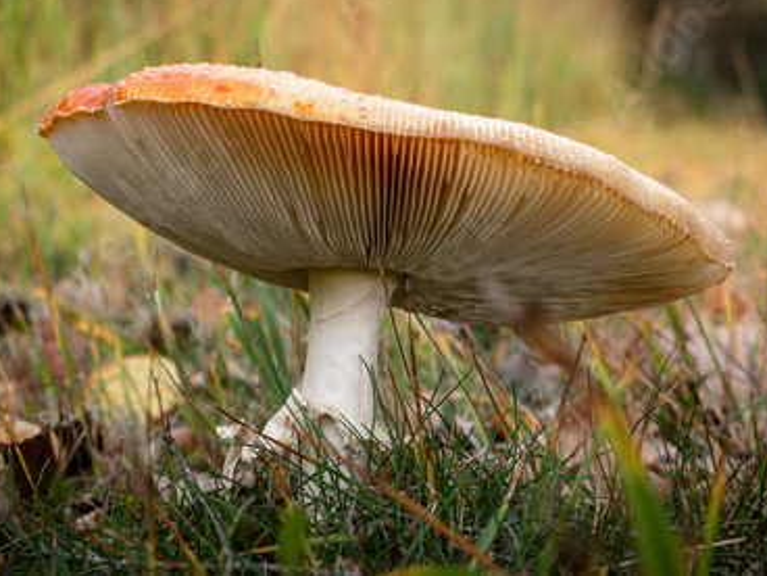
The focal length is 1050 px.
**Give me the depth of the mushroom cap.**
It's roughly 0.23 m from the lens.

**Give me the depth of the white mushroom stem.**
It's roughly 0.26 m from the lens.

**Give me the depth of point 209,82.**
It's roughly 0.20 m from the lens.

**Give me the depth of point 232,153.**
It's roughly 0.21 m from the lens.

